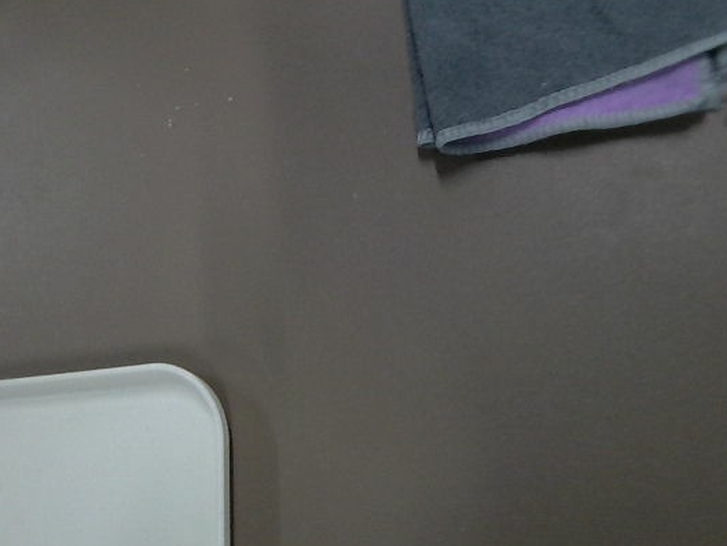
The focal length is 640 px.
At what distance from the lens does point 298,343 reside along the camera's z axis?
10.85 inches

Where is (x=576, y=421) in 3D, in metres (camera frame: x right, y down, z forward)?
(0.079, 0.055, 0.236)

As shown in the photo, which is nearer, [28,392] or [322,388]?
[322,388]

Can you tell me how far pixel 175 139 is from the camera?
1.046ft

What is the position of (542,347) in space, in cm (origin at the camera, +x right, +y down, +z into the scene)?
(6.9, 2.9, 24.5)

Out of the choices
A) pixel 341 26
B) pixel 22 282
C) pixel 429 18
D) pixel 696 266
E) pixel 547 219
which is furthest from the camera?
pixel 22 282

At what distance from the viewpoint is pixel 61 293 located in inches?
12.62

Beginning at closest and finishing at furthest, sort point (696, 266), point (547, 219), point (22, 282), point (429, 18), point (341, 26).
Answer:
point (696, 266)
point (547, 219)
point (429, 18)
point (341, 26)
point (22, 282)

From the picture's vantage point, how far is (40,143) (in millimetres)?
346

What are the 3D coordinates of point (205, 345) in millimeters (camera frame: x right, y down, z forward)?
(-71, 33, 289)

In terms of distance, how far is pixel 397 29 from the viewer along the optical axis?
29.3cm

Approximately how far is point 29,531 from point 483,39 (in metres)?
0.300

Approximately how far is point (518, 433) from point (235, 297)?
136 mm

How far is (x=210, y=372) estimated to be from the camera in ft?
0.936

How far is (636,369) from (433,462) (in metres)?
0.084

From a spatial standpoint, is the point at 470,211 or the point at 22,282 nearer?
the point at 470,211

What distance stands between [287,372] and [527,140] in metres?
0.139

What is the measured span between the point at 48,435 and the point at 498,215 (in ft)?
0.761

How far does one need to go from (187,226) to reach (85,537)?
14.7cm

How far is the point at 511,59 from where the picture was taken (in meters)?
0.259

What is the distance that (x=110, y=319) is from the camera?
30.8 cm

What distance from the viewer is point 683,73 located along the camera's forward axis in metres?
0.240

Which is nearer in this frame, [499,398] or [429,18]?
[499,398]
